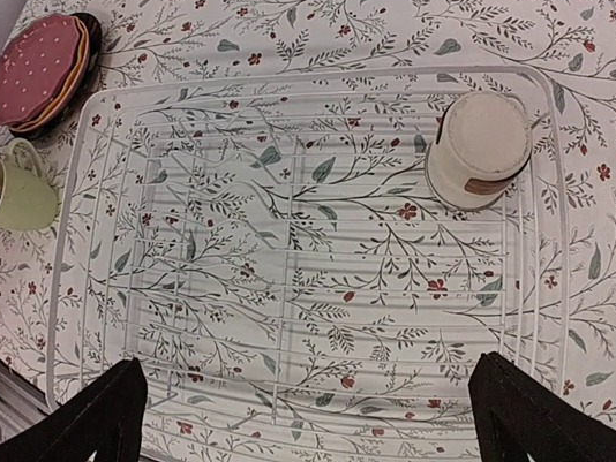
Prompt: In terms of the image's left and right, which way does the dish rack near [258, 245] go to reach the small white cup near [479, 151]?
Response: right

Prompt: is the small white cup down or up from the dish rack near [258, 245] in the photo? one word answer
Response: up

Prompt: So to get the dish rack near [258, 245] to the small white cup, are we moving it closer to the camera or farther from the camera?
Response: closer

